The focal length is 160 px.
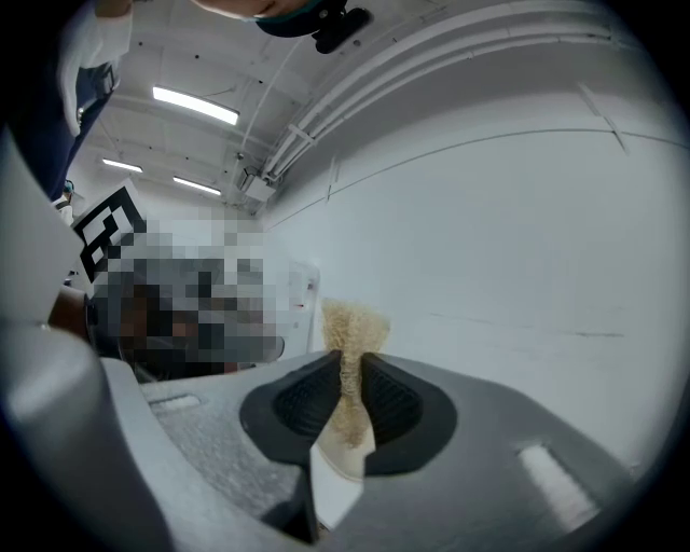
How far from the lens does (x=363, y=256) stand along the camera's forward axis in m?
1.29

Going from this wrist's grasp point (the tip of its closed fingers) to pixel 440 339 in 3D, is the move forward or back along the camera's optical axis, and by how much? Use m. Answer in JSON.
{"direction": "forward", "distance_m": 0.665}

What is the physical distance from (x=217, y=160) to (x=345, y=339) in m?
4.29

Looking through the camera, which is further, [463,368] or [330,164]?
[330,164]

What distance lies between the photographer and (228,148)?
7.501 feet

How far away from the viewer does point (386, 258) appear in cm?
114.2

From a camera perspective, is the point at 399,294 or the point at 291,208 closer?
the point at 399,294

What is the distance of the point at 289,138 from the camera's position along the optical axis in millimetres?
1672

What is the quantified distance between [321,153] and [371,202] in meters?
1.73

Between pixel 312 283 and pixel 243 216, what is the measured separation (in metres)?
4.00

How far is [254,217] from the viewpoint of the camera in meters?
4.37

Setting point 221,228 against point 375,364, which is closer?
point 375,364

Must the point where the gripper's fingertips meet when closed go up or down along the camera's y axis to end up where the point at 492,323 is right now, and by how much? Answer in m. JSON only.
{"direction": "down", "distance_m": 0.216}

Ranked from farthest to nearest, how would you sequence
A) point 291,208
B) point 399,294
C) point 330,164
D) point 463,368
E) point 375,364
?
point 291,208 → point 330,164 → point 399,294 → point 463,368 → point 375,364

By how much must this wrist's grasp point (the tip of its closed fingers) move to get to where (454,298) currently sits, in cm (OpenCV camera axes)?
(58.7, 10.5, 67.1)

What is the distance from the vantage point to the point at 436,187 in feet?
3.20

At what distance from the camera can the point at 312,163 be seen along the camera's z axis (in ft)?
8.11

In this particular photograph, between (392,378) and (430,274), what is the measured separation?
37.48 inches

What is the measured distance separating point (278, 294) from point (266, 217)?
7.273 ft

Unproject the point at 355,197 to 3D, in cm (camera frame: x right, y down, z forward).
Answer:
(8.5, -69.7, 152.7)

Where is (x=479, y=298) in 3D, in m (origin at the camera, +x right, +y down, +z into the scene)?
(0.674, 0.150, 0.690)

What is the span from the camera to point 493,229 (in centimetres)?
69.4

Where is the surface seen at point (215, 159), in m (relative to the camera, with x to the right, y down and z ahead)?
(-2.740, -2.288, 2.459)

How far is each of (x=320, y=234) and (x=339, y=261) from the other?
1.620ft

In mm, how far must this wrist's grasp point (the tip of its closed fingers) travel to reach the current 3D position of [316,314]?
1536

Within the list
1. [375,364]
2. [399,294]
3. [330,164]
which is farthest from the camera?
[330,164]

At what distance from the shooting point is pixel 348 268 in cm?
137.4
